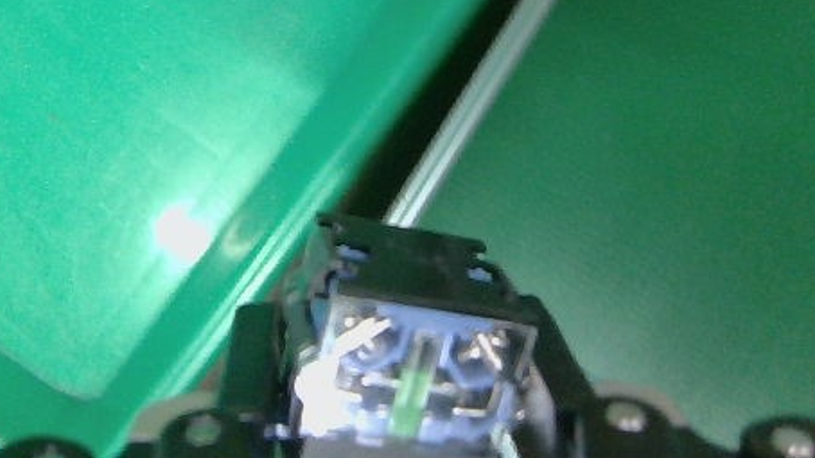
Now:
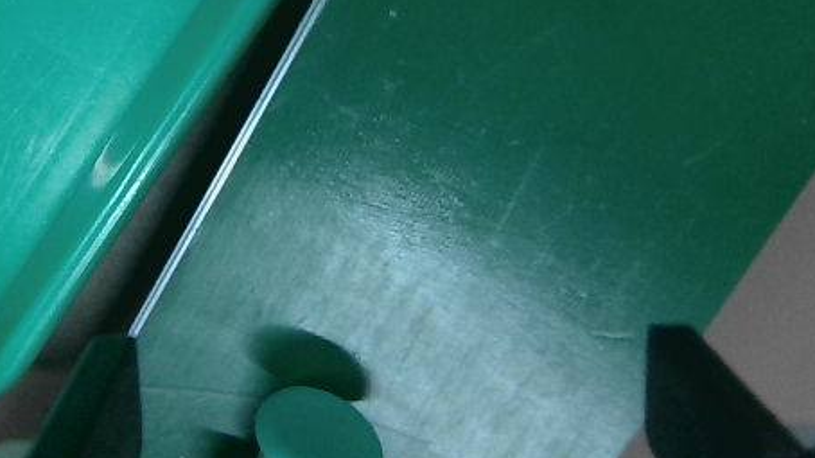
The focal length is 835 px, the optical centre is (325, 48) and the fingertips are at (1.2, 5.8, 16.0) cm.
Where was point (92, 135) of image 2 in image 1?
[215, 218]
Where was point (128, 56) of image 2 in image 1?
[254, 137]
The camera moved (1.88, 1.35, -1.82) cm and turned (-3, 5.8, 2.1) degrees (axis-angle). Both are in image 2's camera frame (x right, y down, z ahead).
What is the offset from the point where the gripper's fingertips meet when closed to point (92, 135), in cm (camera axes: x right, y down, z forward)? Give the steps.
Same point in image 1: (215, 218)
Lens distortion: small
Without the rotation = (215, 218) rotated by (3, -5.8, -2.1) degrees = (135, 181)
Parallax in y = 181 - 135 = 46 px
Pixels from centre = 181 - 48 = 133 px
Depth = (focal length × move down - pixels from centre × move ahead) / parallax = (835 × 1.35 - 133 × (-1.82)) / 46 = (1127.25 - (-242.06)) / 46 = 1369.31 / 46 = 29.8 cm
Right of the camera = (x - centre x) × depth / focal length = (92 - 325) × 29.8 / 835 = -8.3 cm
Down from the camera = (y - centre y) × depth / focal length = (135 - 48) × 29.8 / 835 = 3.1 cm
From the fingertips = (right, down, depth) - fingertips = (-8.3, 3.1, 29.8) - (1.2, 5.8, 16.0) = (-9.5, -2.7, 13.8) cm
Would the fingertips close on that exact spot? no
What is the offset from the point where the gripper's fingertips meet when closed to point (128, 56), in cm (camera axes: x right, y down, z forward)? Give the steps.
Same point in image 1: (254, 137)
Lens distortion: small
Without the rotation = (254, 137) rotated by (3, -5.8, -2.1) degrees = (171, 98)
Parallax in x = 171 - 128 = 43 px
Pixels from centre = 171 - 325 = -154 px
Depth = (focal length × move right - pixels from centre × move ahead) / parallax = (835 × 1.88 - (-154) × (-1.82)) / 43 = (1569.8 - 280.28) / 43 = 1289.52 / 43 = 30.0 cm
Right of the camera = (x - centre x) × depth / focal length = (128 - 325) × 30.0 / 835 = -7.1 cm
Down from the camera = (y - centre y) × depth / focal length = (56 - 48) × 30.0 / 835 = 0.3 cm
From the fingertips = (right, down, depth) - fingertips = (-7.1, 0.3, 30.0) - (1.2, 5.8, 16.0) = (-8.3, -5.5, 14.0) cm
Would the fingertips close on that exact spot? no
